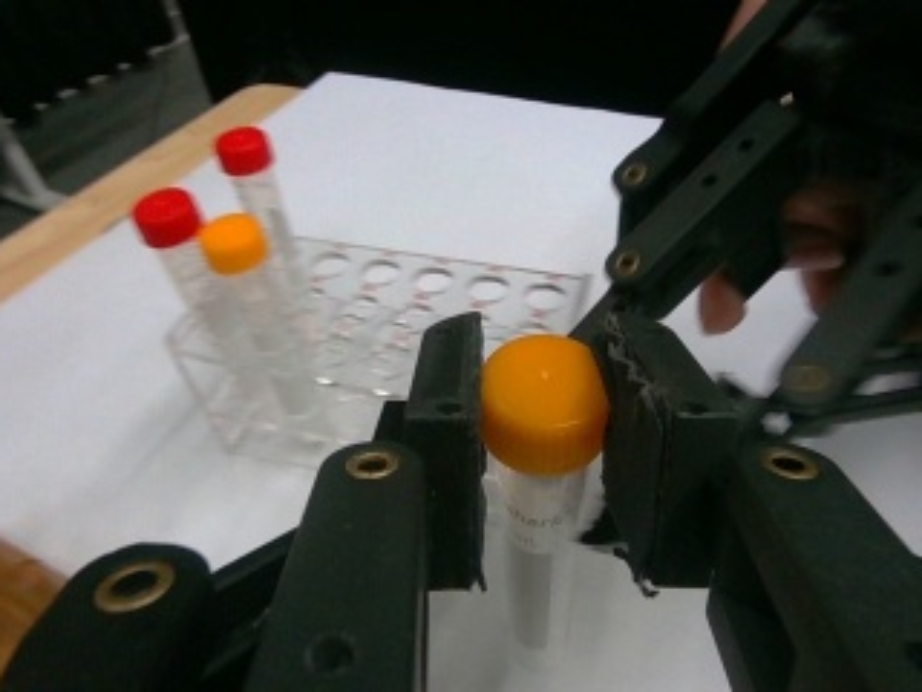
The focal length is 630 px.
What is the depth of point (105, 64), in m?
2.178
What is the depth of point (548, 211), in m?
0.418
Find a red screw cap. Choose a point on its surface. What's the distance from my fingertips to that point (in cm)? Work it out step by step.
Where the fingertips would meet: at (537, 388), depth ≈ 11.4 cm
Red screw cap: at (243, 151), depth ≈ 23.7 cm
Ahead = object depth − fingertip depth = 23.7 − 11.4 = 12.3 cm
Right of the fingertips ≈ -10.1 cm
Down from the fingertips ≈ -8.2 cm
Distance = √(ahead² + right² + down²) = √(12.3² + (-10.1)² + (-8.2)²) = 17.9 cm
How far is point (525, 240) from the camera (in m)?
0.398
